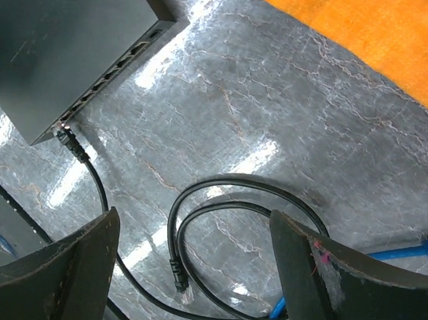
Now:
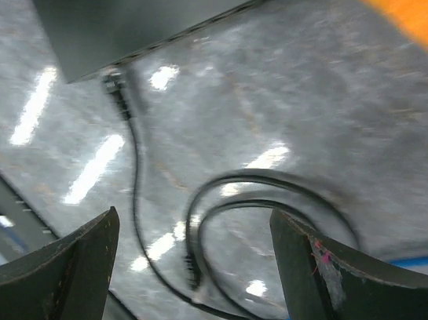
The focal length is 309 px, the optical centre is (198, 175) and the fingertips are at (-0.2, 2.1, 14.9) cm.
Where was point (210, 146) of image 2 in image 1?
[198, 148]
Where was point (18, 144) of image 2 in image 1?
[7, 144]
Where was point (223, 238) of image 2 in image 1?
[209, 235]
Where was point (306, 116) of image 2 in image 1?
[288, 121]
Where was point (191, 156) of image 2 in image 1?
[180, 157]
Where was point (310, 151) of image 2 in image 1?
[291, 154]
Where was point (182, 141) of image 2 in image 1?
[172, 143]
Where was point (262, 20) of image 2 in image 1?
[248, 33]
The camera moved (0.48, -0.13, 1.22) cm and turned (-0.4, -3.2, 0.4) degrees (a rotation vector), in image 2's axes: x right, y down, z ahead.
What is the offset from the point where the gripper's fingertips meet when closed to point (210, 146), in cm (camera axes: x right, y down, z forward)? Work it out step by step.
Same point in image 1: (198, 148)
Lens distortion: small
Corrected for the turn = (198, 148) rotated by (0.4, 3.2, -0.4) degrees = (215, 146)
Shift in x = 215 - 210 = 5 px, too small to triangulate
Depth ≈ 21.7 cm
Right of the camera = (x - centre x) · depth / focal length = (210 - 198) · 21.7 / 309 = 0.8 cm
Down from the camera = (y - centre y) · depth / focal length = (146 - 175) · 21.7 / 309 = -2.0 cm
From the fingertips = (right, down, depth) - fingertips = (0.8, -2.0, 21.7) - (-0.2, 2.1, 14.9) = (1.0, -4.1, 6.8) cm
Between the fingers? no
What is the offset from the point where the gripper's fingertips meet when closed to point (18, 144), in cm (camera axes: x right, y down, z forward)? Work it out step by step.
Same point in image 1: (7, 144)
Lens distortion: small
Corrected for the turn = (7, 144) rotated by (0.4, 3.2, -0.4) degrees = (30, 144)
Shift in x = 30 - 18 = 12 px
Pixels from centre = 30 - 198 = -168 px
Depth = (focal length · move right - pixels from centre · move ahead) / shift = (309 · 0.48 - (-168) · 1.22) / 12 = (148.32 - (-204.96)) / 12 = 353.28 / 12 = 29.4 cm
Right of the camera ≈ -17.4 cm
Down from the camera ≈ -3.0 cm
From the fingertips = (right, down, depth) - fingertips = (-17.4, -3.0, 29.4) - (-0.2, 2.1, 14.9) = (-17.2, -5.1, 14.5) cm
Between the fingers? no
